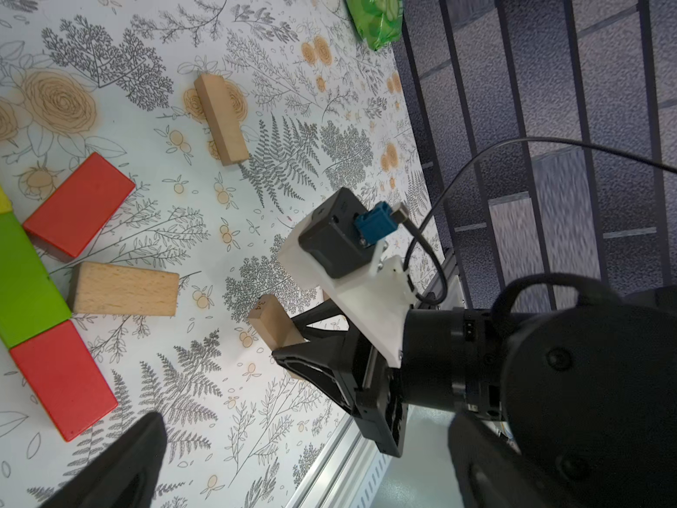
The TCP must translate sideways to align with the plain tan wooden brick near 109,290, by 12.0 centimeters left.
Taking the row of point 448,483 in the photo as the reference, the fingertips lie above it.
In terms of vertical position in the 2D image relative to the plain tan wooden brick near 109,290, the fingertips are further down.
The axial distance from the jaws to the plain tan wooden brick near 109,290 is 9.2 centimeters.
